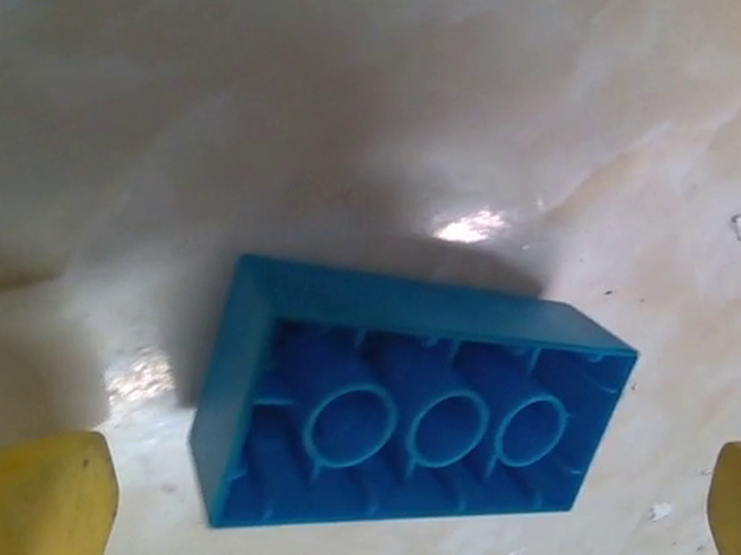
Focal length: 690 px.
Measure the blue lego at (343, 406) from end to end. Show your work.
True size: about 6.5 cm
Edge pixels: (206, 386), (597, 445)
Apparent size = sqrt((597 - 206)^2 + (445 - 386)^2) = 395 px
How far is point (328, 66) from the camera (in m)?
0.10
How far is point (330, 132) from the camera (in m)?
0.10
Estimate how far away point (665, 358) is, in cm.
15.4
